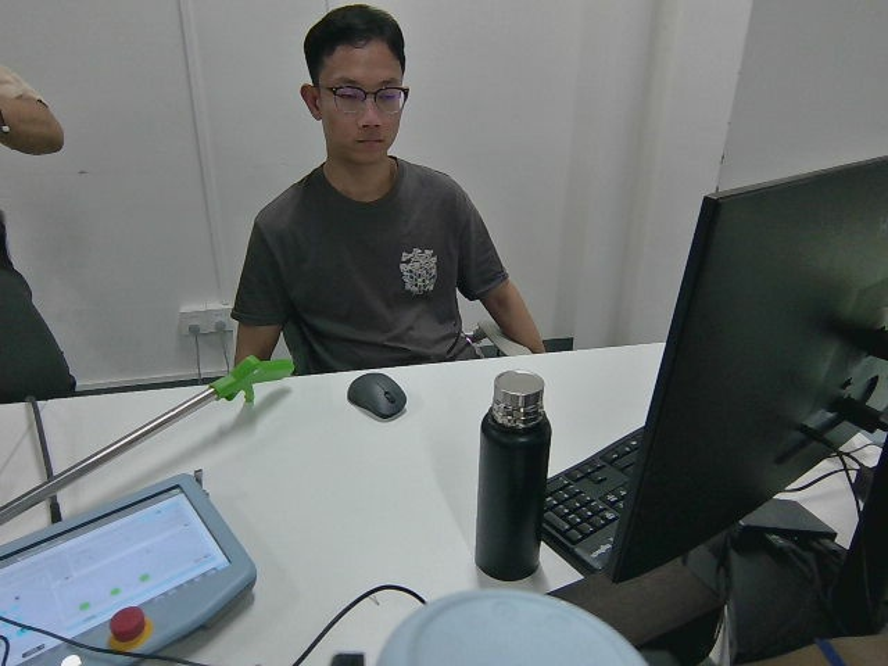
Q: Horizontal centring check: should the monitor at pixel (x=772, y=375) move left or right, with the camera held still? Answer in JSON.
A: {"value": "left"}
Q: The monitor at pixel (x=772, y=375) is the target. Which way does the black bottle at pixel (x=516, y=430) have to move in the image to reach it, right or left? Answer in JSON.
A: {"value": "right"}
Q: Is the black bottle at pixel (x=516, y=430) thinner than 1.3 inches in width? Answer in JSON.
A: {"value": false}
